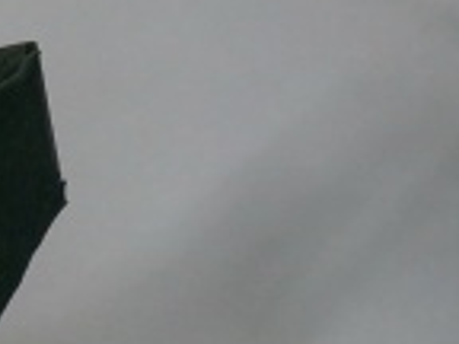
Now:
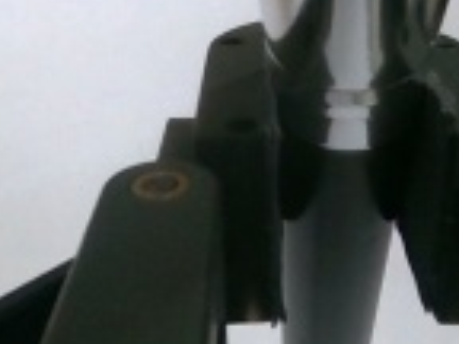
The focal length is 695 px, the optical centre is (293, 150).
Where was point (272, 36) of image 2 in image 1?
moved
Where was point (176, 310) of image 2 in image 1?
on the gripper
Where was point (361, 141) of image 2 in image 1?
moved
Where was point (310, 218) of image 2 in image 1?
moved
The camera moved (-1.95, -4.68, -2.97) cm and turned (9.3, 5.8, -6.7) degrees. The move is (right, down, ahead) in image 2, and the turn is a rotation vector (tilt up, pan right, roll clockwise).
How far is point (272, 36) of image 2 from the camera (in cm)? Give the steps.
In image 1: it moved, so can't triangulate
Depth by eye ≈ 8.9 cm
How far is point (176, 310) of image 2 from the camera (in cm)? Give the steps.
In image 1: it moves with the camera, so can't triangulate
Depth by eye ≈ 6.0 cm
